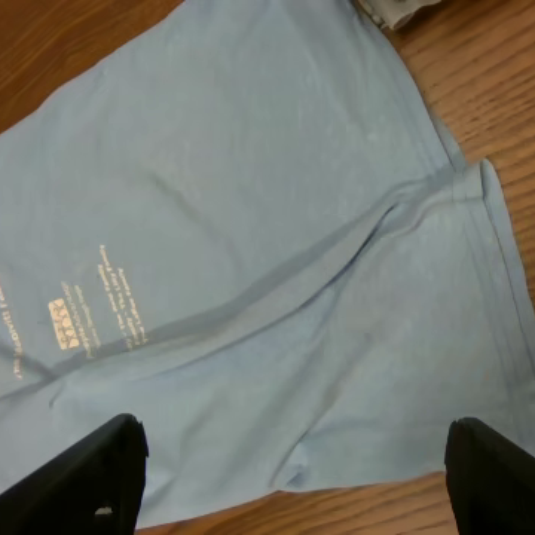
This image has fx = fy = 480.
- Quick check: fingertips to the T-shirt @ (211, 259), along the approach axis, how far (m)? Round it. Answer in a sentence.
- Looking down the gripper's axis, the fingertips are behind the T-shirt @ (211, 259) by 0.24 m.
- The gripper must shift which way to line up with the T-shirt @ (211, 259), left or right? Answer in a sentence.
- Relative to my fingers, the T-shirt @ (211, 259) is on my left.
